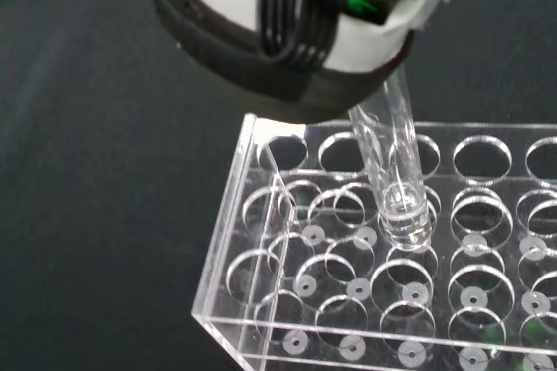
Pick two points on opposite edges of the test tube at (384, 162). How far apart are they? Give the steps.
Actual span ≈ 1.6 cm
Opposite edges: (365, 166), (418, 156)
Apparent span = √((418 - 365)² + (166 - 156)²) = 54 px
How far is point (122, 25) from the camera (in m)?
0.39
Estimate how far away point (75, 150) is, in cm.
34.1
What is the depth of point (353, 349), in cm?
24.8
